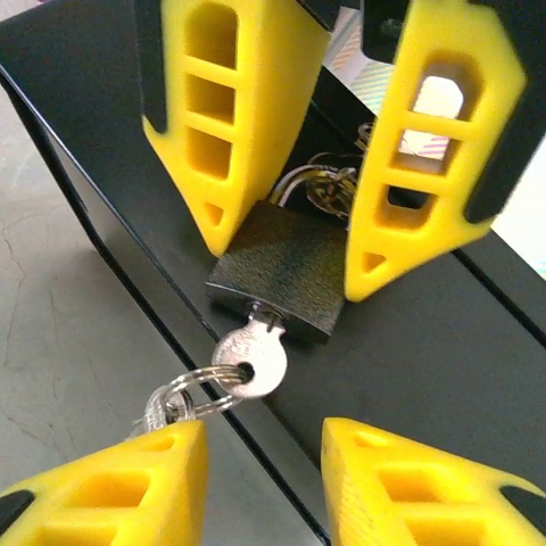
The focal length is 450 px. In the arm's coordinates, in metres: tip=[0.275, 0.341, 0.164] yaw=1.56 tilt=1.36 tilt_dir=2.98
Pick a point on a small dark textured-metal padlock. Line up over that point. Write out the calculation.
Small dark textured-metal padlock: at (280, 271)
Spot straight below the gripper: below the image
Offset right in the image ≈ -0.008 m
Offset up in the image ≈ 0.034 m
Image right, in the arm's axes = (cos(yaw), sin(yaw)) = (cos(1.56), sin(1.56)) = (0.011, 1.000)
Image up, in the arm's axes = (-sin(yaw), cos(yaw)) = (-1.000, 0.011)
Move = offset right · image right + offset up · image up = -0.008 · (0.011, 1.000) + 0.034 · (-1.000, 0.011) = (-0.034, -0.008) m
Goal = tip + move = (0.275, 0.341) + (-0.034, -0.008) = (0.241, 0.333) m
Distance to move = √((-0.034)² + (-0.008)²) = 0.035 m
Lined up already (within 0.02 m)? 0.035 ≥ 0.02, so no
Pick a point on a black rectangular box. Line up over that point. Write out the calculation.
Black rectangular box: at (445, 341)
Spot straight below the gripper: below the image
Offset right in the image ≈ 0.042 m
Offset up in the image ≈ 0.031 m
Image right, in the arm's axes = (cos(yaw), sin(yaw)) = (cos(1.56), sin(1.56)) = (0.011, 1.000)
Image up, in the arm's axes = (-sin(yaw), cos(yaw)) = (-1.000, 0.011)
Move = offset right · image right + offset up · image up = 0.042 · (0.011, 1.000) + 0.031 · (-1.000, 0.011) = (-0.031, 0.042) m
Goal = tip + move = (0.275, 0.341) + (-0.031, 0.042) = (0.244, 0.383) m
Distance to move = √((-0.031)² + 0.042²) = 0.052 m
Lined up already (within 0.02 m)? 0.052 ≥ 0.02, so no
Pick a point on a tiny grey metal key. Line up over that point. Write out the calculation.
Tiny grey metal key: at (261, 355)
Spot straight below the gripper: below the image
Offset right in the image ≈ -0.005 m
Offset up in the image ≈ 0.018 m
Image right, in the arm's axes = (cos(yaw), sin(yaw)) = (cos(1.56), sin(1.56)) = (0.011, 1.000)
Image up, in the arm's axes = (-sin(yaw), cos(yaw)) = (-1.000, 0.011)
Move = offset right · image right + offset up · image up = -0.005 · (0.011, 1.000) + 0.018 · (-1.000, 0.011) = (-0.018, -0.005) m
Goal = tip + move = (0.275, 0.341) + (-0.018, -0.005) = (0.257, 0.336) m
Distance to move = √((-0.018)² + (-0.005)²) = 0.019 m
Lined up already (within 0.02 m)? 0.019 < 0.02, so yes
